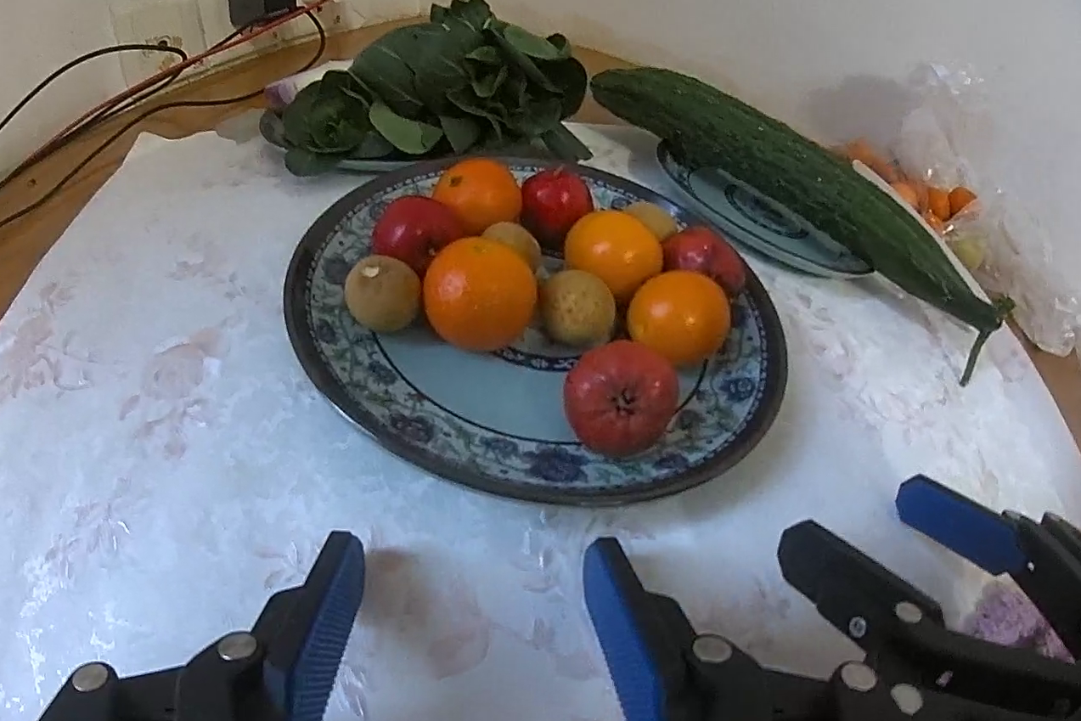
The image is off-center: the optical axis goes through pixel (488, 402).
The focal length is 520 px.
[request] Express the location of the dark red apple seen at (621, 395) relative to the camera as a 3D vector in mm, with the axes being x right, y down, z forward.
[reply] [37, -4, 126]
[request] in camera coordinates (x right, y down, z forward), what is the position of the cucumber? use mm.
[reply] [129, -157, 233]
